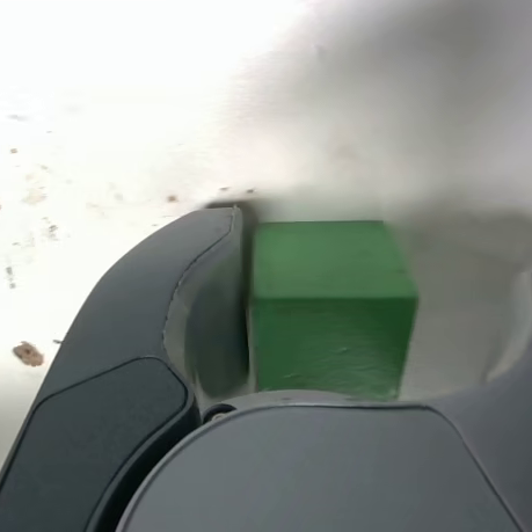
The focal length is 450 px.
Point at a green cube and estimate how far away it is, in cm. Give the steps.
Pixel: (334, 303)
Opposite edges: (250, 310), (415, 310)
Span in the image = 415 - 250 = 165 px
Actual span: about 4.0 cm
Depth = focal length * actual span / span in the image = 450 * 4.0 / 165 = 10.9 cm
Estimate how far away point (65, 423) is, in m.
0.066
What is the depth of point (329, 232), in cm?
13.7
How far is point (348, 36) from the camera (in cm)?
11.5
